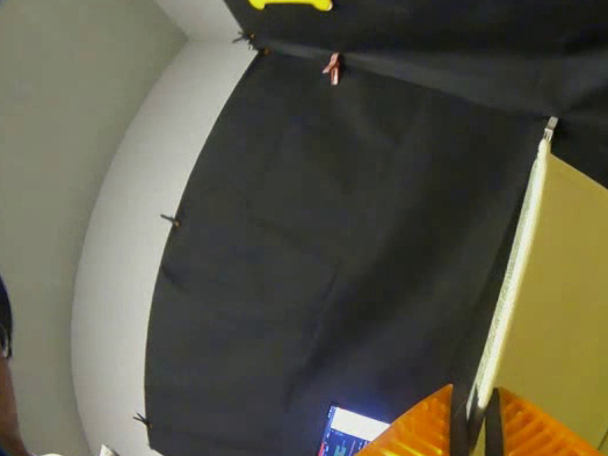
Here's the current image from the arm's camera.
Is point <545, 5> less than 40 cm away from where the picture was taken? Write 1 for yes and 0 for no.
0
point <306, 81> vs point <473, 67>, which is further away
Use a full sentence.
For point <306, 81> versus point <473, 67>, the deeper object is point <306, 81>.
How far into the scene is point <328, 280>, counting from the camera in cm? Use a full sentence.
From the lens, point <328, 280> is about 102 cm away.
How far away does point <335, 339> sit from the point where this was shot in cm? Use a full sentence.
Measured from the camera, point <335, 339> is 97 cm away.
